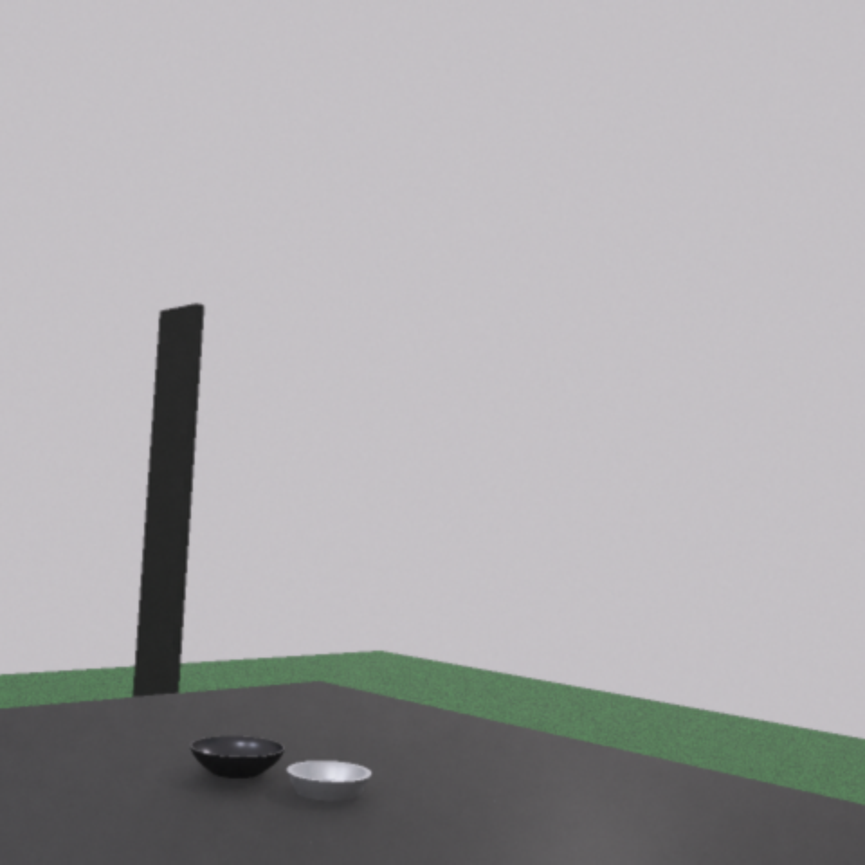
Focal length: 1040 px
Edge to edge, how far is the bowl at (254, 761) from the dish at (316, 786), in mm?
About 20 mm.

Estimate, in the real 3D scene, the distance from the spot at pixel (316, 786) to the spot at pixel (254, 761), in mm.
About 70 mm.

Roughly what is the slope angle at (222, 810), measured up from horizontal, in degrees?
About 0 degrees.

